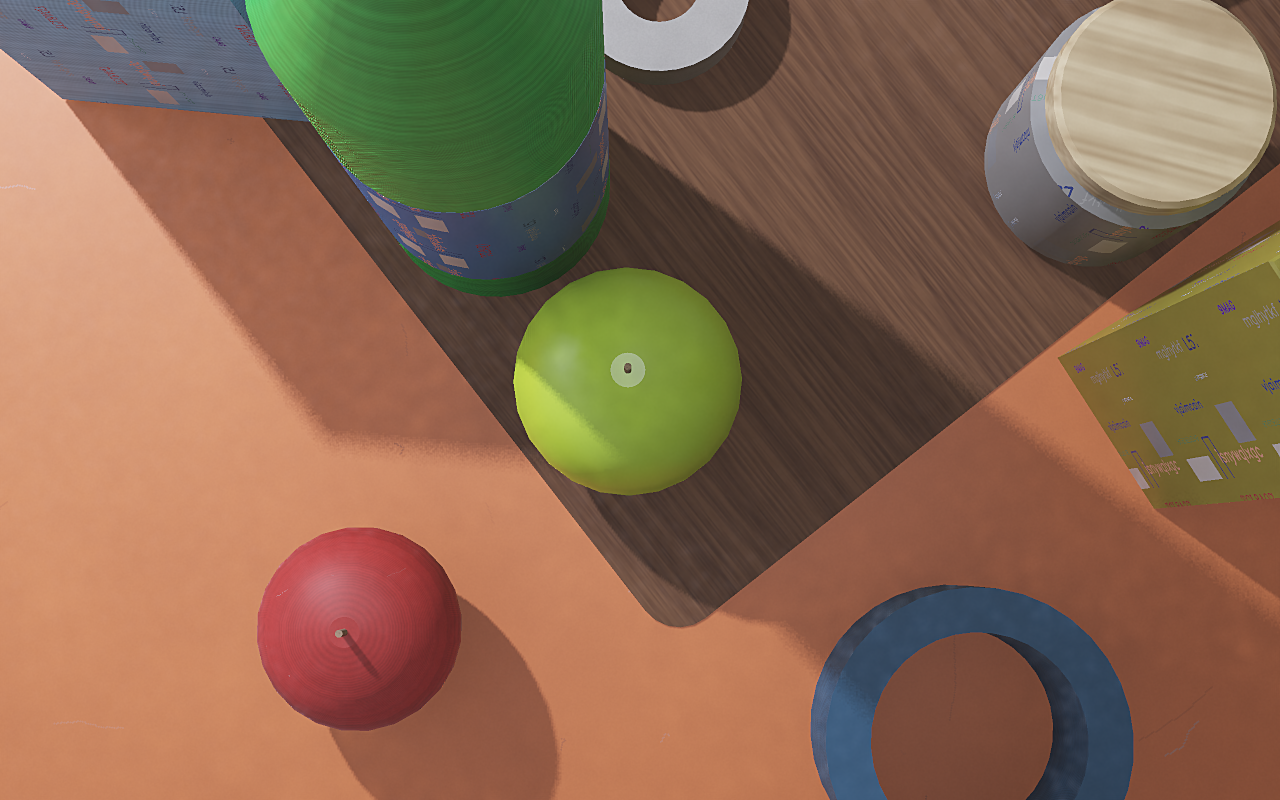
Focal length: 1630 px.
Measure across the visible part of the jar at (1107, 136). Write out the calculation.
True size ≈ 11.3 cm
Endpoints: (994, 203), (1261, 47)
Size in pixels = √((1261 - 994)² + (203 - 47)²) = 309 px
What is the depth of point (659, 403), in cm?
55.2
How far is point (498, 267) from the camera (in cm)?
56.7
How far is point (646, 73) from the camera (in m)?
0.623
